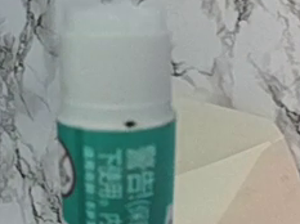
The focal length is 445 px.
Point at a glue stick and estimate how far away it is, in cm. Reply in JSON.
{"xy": [116, 219], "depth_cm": 6.3}
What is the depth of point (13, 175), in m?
0.389
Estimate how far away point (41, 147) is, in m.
0.392
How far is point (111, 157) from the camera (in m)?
0.061
